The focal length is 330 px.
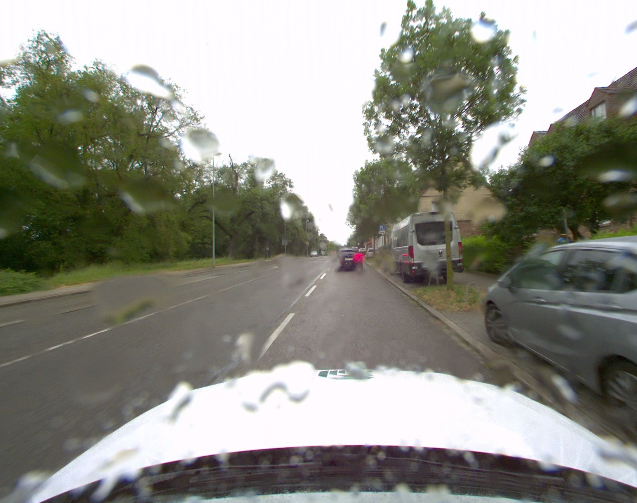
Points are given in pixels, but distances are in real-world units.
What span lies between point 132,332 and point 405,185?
21522mm

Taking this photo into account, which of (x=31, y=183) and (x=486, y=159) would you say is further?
(x=31, y=183)

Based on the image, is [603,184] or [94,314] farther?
[603,184]

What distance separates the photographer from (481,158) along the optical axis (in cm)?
865

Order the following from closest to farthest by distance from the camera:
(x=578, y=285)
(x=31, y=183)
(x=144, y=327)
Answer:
1. (x=578, y=285)
2. (x=144, y=327)
3. (x=31, y=183)

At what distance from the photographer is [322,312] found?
309 inches

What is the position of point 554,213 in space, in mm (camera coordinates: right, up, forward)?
(8032, 1271, 10652)

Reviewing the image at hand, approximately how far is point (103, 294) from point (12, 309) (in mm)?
2860

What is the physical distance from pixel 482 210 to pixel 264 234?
40959 millimetres

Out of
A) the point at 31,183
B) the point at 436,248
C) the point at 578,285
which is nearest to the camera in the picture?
the point at 578,285

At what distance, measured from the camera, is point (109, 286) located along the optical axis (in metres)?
16.4

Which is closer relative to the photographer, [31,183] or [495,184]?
[495,184]

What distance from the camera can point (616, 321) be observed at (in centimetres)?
234

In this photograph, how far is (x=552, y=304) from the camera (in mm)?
3314

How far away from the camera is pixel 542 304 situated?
3476mm

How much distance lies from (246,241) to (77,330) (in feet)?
195

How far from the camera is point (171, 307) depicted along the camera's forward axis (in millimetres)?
8982

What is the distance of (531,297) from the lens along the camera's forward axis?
3.70 metres

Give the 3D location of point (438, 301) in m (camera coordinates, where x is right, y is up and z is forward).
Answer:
(3.07, -1.25, 8.21)

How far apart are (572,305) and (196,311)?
25.1 feet

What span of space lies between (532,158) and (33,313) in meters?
16.0

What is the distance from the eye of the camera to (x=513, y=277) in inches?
166

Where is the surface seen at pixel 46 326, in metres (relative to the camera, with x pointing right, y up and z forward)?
(-5.64, -1.54, 7.33)
